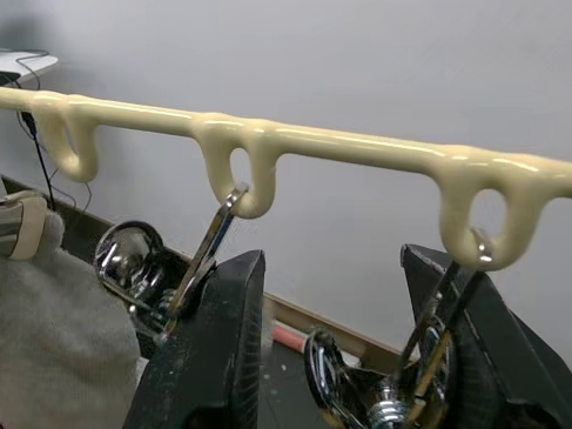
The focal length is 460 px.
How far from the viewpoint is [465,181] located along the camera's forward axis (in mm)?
67

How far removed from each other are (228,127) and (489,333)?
5.3cm

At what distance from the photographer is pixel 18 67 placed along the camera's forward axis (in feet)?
3.19

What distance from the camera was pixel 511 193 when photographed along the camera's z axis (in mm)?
65

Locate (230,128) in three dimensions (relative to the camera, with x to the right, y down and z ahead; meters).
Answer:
(-0.009, -0.015, 0.080)

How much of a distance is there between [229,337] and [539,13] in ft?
2.32

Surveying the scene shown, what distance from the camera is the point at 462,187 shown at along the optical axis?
68 millimetres

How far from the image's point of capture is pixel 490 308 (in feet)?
0.23

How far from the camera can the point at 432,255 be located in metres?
0.09

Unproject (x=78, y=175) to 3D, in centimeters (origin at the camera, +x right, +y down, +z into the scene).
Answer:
(-4.5, -0.8, 10.0)

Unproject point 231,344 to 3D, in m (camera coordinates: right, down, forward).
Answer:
(-0.008, 0.019, 0.067)

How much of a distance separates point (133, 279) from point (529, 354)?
0.239ft

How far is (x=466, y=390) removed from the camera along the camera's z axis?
67mm

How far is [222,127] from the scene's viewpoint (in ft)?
0.26

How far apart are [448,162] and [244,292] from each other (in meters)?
0.04

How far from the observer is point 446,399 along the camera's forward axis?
0.07 meters

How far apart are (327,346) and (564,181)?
4.7 centimetres
